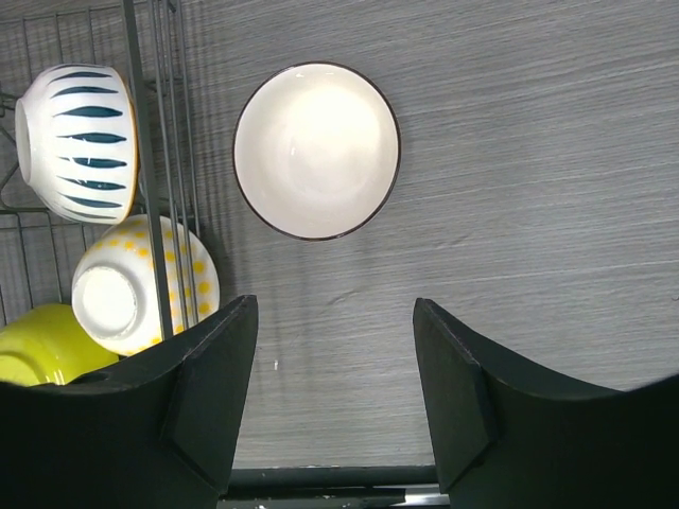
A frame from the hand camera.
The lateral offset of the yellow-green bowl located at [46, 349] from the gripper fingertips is 223 mm left.
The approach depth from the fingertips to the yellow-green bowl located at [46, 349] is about 63 mm.
